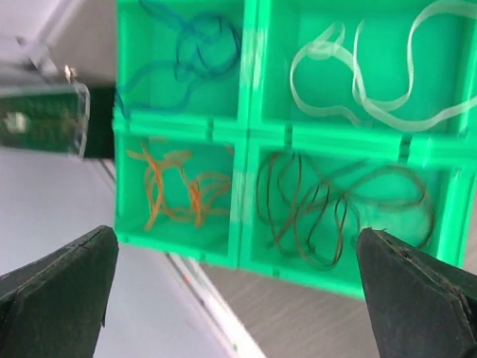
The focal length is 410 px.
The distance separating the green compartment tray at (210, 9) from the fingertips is 293 mm.
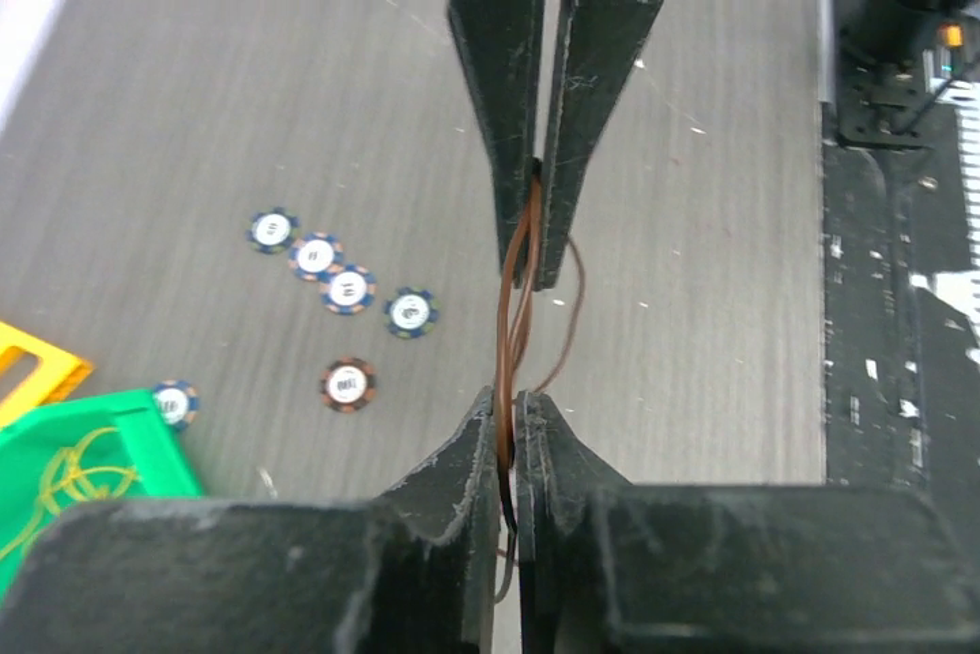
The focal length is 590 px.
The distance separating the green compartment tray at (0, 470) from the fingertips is 394 mm.
